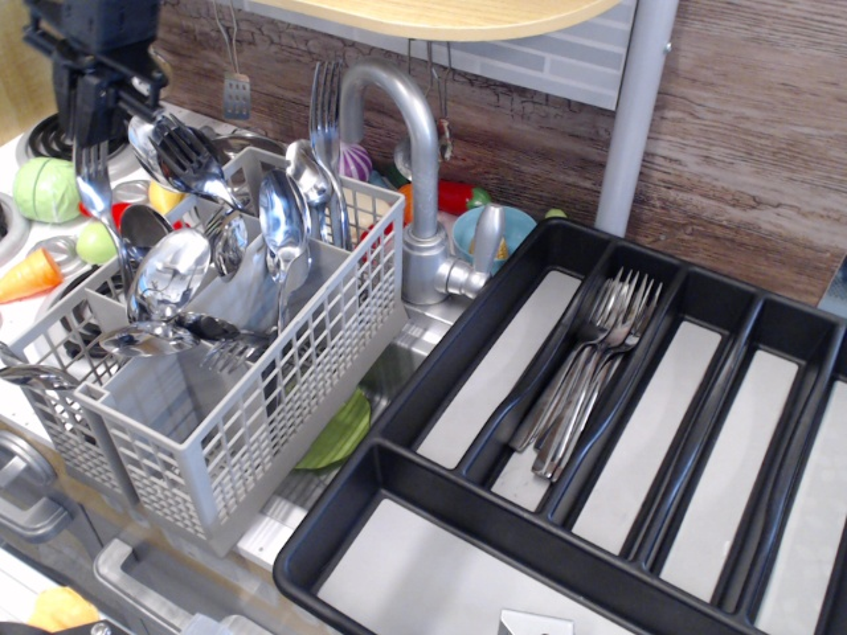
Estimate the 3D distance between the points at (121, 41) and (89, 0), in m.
0.030
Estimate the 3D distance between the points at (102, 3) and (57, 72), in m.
0.059
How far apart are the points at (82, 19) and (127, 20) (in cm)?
2.3
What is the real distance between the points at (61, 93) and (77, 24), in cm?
4.7
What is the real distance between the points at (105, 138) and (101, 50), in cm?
6.1
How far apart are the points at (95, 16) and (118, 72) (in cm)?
3.4
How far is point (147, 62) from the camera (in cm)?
44.7
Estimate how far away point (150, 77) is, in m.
0.438
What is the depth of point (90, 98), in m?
0.455
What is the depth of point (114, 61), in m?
0.438
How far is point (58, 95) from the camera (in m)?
0.469
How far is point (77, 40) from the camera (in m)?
0.442
